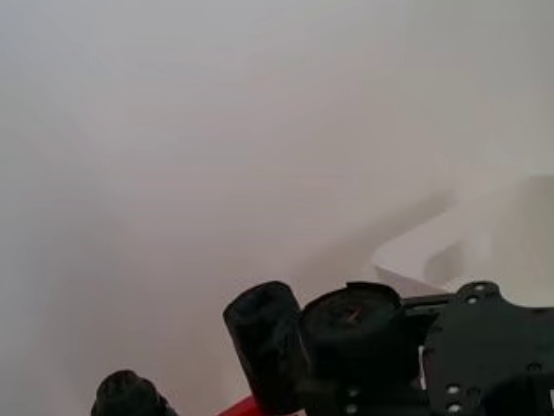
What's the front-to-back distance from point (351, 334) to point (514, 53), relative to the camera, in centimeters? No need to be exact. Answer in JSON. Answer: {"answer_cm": 42}
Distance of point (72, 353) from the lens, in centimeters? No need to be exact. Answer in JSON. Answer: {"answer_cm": 51}
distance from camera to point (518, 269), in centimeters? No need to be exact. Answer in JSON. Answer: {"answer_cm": 63}
